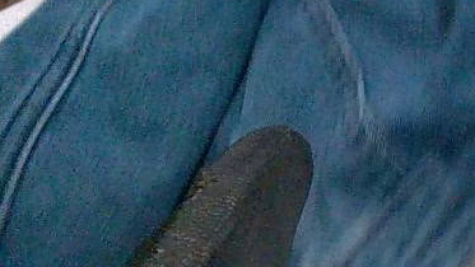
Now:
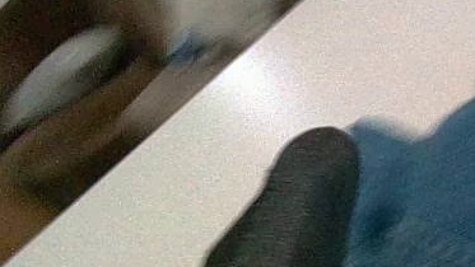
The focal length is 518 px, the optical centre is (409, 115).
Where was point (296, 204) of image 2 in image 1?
on the gripper
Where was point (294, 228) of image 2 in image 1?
on the gripper
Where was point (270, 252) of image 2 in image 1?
on the gripper
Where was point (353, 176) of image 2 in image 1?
on the gripper
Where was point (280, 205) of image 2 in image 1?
on the gripper
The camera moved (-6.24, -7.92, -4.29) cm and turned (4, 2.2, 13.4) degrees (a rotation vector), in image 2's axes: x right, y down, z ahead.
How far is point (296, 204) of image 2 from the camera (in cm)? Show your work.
Same point in image 1: it moves with the camera, so can't triangulate
Depth ≈ 7.2 cm
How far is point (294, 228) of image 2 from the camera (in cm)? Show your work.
Same point in image 1: it moves with the camera, so can't triangulate
Depth ≈ 6.7 cm
